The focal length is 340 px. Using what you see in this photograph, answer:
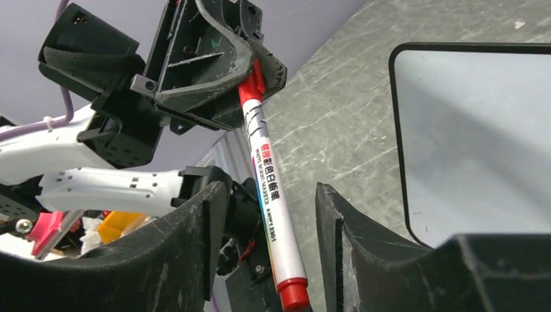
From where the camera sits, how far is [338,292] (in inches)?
3.83

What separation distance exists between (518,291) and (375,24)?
669 millimetres

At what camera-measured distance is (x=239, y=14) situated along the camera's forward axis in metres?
0.245

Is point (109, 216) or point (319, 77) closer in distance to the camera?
point (319, 77)

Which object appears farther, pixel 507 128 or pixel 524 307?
pixel 507 128

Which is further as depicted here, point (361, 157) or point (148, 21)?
point (148, 21)

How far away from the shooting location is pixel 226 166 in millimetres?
733

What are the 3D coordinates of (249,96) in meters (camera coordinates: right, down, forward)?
(-0.013, -0.030, 0.171)

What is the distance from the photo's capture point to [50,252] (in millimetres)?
1098

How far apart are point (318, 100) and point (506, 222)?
1.379 feet

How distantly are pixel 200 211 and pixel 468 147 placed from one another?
0.222 meters

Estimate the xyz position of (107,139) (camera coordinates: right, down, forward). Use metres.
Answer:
(-0.165, -0.016, 0.337)

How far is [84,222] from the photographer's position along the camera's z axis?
1069 mm

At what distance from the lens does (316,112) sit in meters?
0.618

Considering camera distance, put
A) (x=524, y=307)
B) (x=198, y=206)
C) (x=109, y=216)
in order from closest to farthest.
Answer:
(x=524, y=307) < (x=198, y=206) < (x=109, y=216)

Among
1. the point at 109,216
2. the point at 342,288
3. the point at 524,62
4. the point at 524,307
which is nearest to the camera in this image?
the point at 524,307

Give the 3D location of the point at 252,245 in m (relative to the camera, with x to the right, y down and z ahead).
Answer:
(-0.035, 0.140, 0.538)

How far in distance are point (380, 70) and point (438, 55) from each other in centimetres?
32.7

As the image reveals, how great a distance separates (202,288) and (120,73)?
24.3 centimetres

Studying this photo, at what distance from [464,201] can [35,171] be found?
1.547ft

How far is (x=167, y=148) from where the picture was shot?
792 millimetres

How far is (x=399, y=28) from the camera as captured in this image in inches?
22.52

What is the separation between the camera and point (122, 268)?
0.062 metres
